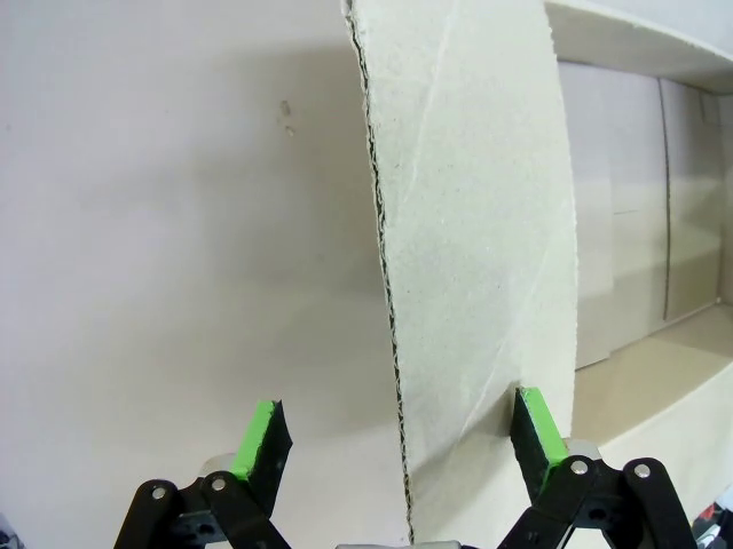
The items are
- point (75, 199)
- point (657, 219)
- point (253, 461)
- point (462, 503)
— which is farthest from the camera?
point (657, 219)

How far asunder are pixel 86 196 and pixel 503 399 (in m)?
0.25

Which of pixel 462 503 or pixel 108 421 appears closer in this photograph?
pixel 462 503

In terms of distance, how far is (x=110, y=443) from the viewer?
0.24 metres

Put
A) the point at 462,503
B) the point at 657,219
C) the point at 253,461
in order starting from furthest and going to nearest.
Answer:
1. the point at 657,219
2. the point at 462,503
3. the point at 253,461

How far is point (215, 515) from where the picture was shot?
0.08 metres

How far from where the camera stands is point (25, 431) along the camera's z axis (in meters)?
0.22

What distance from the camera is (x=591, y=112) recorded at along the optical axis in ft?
0.90

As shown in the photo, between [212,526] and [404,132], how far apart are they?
0.388ft

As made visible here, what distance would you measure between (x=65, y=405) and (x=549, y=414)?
0.29 metres

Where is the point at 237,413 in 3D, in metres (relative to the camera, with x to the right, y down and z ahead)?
(-0.085, 0.088, 0.257)

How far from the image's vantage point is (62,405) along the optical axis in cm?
22.6

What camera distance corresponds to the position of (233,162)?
0.23 metres

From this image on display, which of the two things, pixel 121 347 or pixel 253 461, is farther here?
pixel 121 347

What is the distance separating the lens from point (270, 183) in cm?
23.6

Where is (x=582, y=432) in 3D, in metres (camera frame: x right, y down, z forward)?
(0.141, 0.099, 0.233)

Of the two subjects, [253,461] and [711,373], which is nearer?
[253,461]

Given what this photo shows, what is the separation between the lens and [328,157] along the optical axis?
0.790ft

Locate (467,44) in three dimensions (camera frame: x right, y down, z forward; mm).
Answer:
(31, -73, 110)

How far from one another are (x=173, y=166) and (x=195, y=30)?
0.09m

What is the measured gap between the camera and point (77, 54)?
188 mm

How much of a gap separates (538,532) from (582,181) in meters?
0.28

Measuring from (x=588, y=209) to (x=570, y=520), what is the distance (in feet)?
0.90
